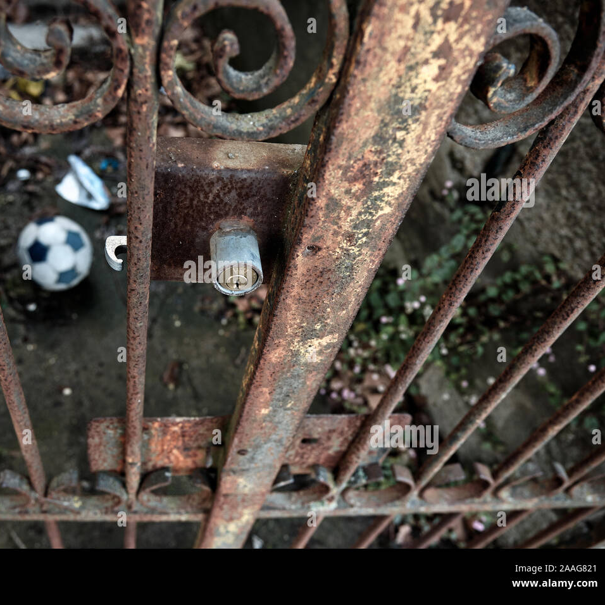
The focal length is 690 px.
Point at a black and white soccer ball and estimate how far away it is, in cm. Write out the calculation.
Position in the image: (56, 252)
Opposite edges: (28, 224), (82, 279)
Size in the image = √((82 - 28)² + (279 - 224)²) = 77 px
Real size ≈ 22.0 cm
Depth = focal length · real size / size in the image = 690 · 22.0 / 77 = 197.1 cm
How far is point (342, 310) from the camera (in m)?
0.730
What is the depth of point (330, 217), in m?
0.644
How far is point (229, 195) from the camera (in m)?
0.676
